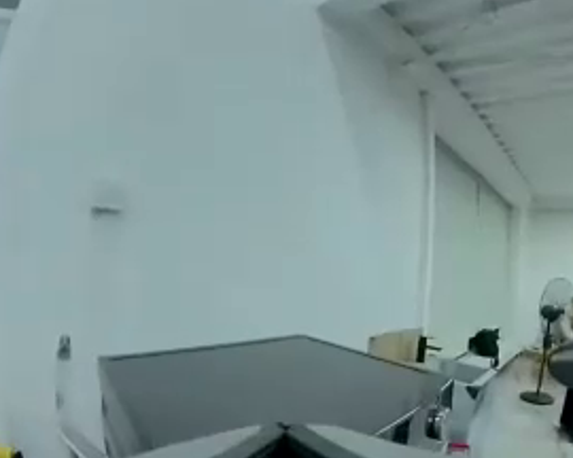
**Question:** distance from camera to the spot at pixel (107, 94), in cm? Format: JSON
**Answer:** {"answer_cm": 85.4}

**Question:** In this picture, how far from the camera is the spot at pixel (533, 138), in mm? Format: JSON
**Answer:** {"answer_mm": 3041}

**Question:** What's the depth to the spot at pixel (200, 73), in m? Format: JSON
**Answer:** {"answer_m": 1.065}

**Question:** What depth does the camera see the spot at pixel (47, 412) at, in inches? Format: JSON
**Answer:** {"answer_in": 26.2}

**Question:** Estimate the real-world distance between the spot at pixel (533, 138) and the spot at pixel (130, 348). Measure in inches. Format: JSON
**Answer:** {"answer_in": 161.6}

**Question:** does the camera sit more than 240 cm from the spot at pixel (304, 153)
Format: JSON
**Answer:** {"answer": false}

